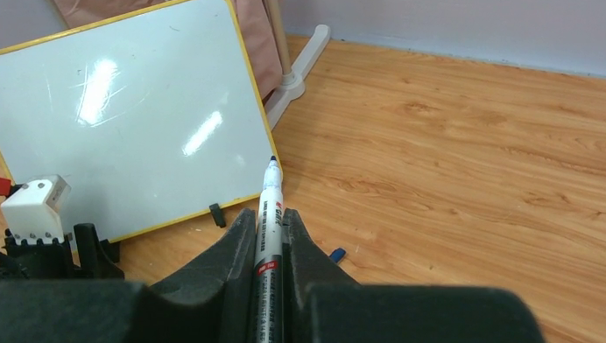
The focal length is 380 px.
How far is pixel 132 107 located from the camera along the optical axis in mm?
469

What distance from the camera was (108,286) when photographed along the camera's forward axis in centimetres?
3.4

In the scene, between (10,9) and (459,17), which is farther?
(10,9)

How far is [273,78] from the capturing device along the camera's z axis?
61.1 cm

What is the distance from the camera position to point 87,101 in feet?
1.513

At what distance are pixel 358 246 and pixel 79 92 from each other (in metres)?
0.407

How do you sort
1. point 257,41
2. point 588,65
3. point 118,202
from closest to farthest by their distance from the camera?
1. point 118,202
2. point 257,41
3. point 588,65

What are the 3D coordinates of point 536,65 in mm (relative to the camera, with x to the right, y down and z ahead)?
(412, -188, 677)

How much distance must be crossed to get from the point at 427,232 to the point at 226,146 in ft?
0.940

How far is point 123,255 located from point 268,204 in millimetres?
464

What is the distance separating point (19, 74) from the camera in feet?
1.466

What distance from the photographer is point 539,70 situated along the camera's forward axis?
0.654 m

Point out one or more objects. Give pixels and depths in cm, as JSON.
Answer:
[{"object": "marker", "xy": [267, 259], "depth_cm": 11.3}]

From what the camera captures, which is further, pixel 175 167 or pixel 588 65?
pixel 588 65

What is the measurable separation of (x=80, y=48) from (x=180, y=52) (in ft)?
0.404

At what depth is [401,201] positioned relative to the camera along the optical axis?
527 millimetres

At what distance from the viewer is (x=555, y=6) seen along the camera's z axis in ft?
1.965

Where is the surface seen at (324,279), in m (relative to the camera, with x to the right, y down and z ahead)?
(0.004, 0.023, 0.081)
